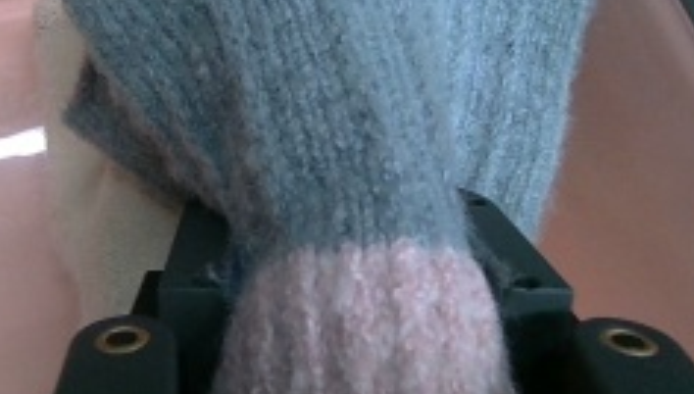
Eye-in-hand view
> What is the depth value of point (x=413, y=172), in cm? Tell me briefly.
Approximately 8.2 cm.
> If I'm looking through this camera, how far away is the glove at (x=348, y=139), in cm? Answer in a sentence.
The glove at (x=348, y=139) sits about 8.3 cm away.
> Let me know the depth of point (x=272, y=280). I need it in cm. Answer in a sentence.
I'd say 7.7 cm.
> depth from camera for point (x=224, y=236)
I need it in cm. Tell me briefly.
Roughly 8.8 cm.
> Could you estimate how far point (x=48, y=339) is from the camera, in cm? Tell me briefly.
Roughly 14.1 cm.
